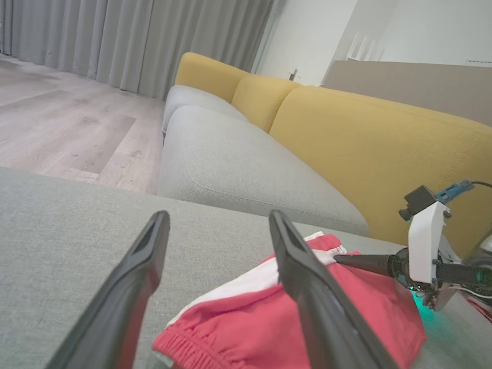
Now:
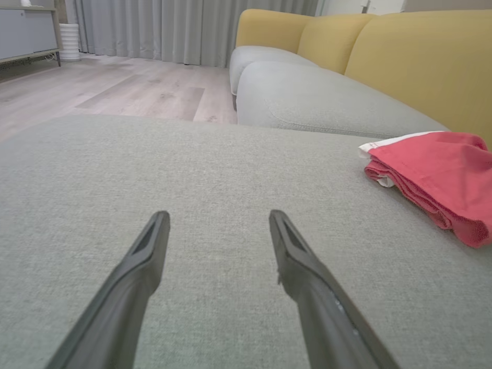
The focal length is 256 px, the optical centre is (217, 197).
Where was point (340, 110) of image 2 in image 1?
[257, 178]
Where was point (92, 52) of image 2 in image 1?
[15, 56]
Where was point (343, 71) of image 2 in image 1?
[268, 130]
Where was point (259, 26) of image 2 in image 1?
[199, 70]
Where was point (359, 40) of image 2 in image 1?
[284, 104]
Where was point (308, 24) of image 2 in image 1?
[243, 79]
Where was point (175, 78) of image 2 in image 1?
[106, 102]
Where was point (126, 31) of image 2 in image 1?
[59, 43]
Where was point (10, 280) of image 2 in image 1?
out of view
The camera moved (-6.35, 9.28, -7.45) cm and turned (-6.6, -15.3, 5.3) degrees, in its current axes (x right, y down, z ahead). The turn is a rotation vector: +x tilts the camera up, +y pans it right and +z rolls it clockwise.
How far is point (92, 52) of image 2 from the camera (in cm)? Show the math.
Same point in image 1: (15, 56)
Lens distortion: too large to triangulate
Estimated depth ≈ 335.2 cm
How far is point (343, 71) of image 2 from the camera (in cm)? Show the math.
Same point in image 1: (268, 130)
Lens distortion: small
With the camera's turn undone = (268, 130) rotated by (6.6, 15.3, -5.3) degrees = (340, 80)
Shift in y = 80 - 71 = 9 px, too small to triangulate
Estimated depth ≈ 154.5 cm
